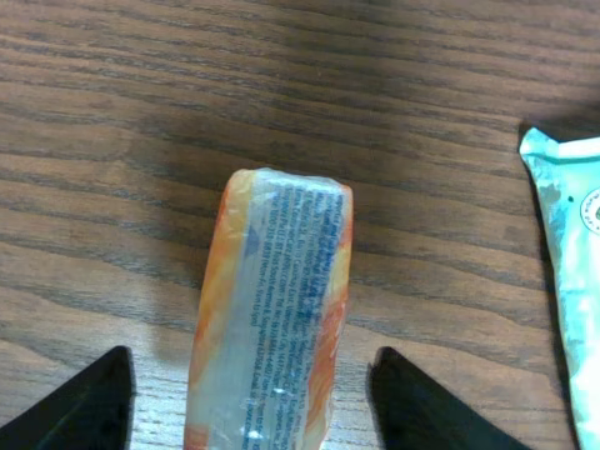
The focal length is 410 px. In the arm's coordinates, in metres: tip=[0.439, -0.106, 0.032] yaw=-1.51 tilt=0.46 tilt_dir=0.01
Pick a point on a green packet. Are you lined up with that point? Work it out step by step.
Green packet: pixel (591, 170)
Going straight down, the gripper lands at: (247, 369)
Error right in the image ≈ 0.095 m
Error up in the image ≈ 0.050 m
Image right, in the arm's axes = (cos(yaw), sin(yaw)) = (cos(-1.51), sin(-1.51)) = (0.061, -0.998)
Image up, in the arm's axes = (-sin(yaw), cos(yaw)) = (0.998, 0.061)
Move = error right × image right + error up × image up = 0.095 × (0.061, -0.998) + 0.050 × (0.998, 0.061) = (0.056, -0.092) m
New position = tip + move = (0.439, -0.106) + (0.056, -0.092) = (0.495, -0.198) m
Length of the move = √(0.056² + (-0.092)²) = 0.108 m
Lined up (within 0.02 m)? 0.108 ≥ 0.02, so no
